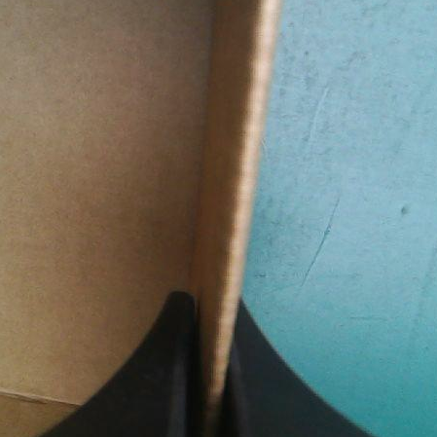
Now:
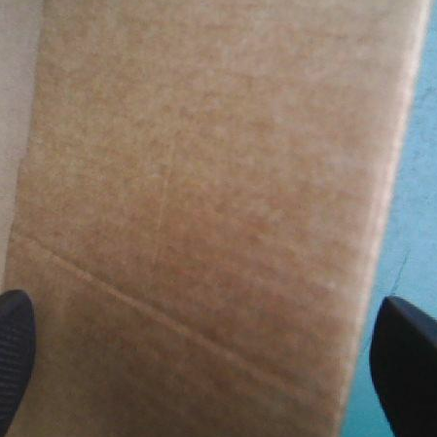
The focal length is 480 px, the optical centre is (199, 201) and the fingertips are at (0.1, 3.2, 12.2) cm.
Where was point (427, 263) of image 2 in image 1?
[356, 204]
